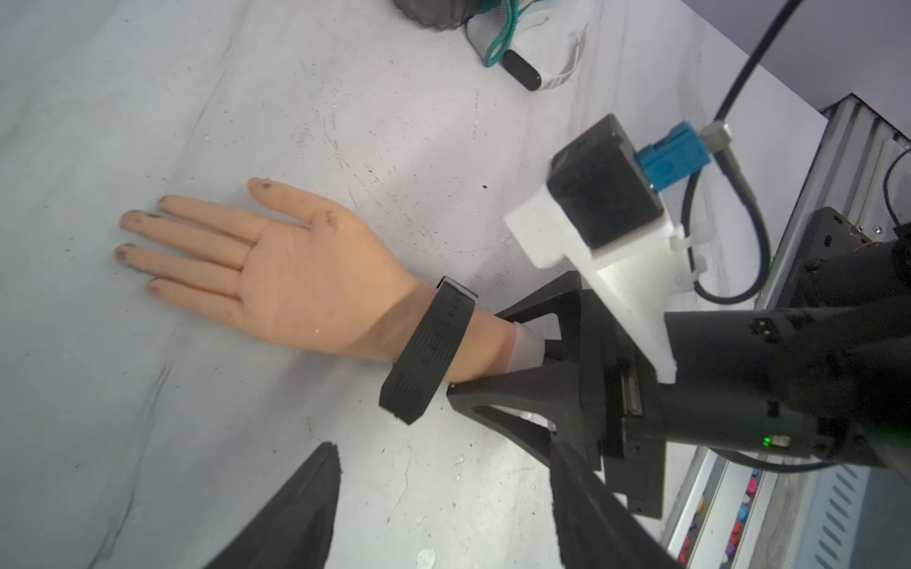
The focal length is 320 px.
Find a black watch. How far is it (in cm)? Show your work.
Location: (428, 354)
Edge pixels: (394, 414), (465, 287)
Apparent span = √((465 − 394)² + (414 − 287)²) = 145 px
True span ≈ 7.2 cm
Distance from the camera = focal length × true span ÷ apparent span = 320 × 7.2 ÷ 145 = 15.9 cm
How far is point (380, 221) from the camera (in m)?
0.252
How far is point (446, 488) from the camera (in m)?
0.208
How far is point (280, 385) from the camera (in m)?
0.207
